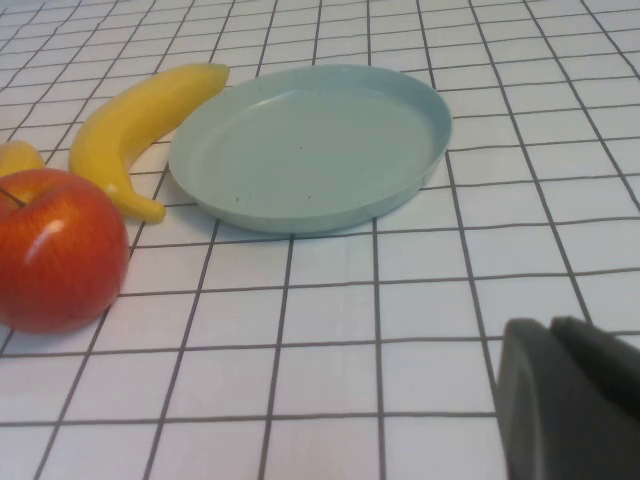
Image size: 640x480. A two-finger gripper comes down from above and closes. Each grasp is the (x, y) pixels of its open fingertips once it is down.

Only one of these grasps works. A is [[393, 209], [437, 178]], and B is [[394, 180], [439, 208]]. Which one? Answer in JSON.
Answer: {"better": "B", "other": "too_narrow"}

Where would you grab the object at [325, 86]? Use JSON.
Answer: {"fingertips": [[399, 175], [455, 197]]}

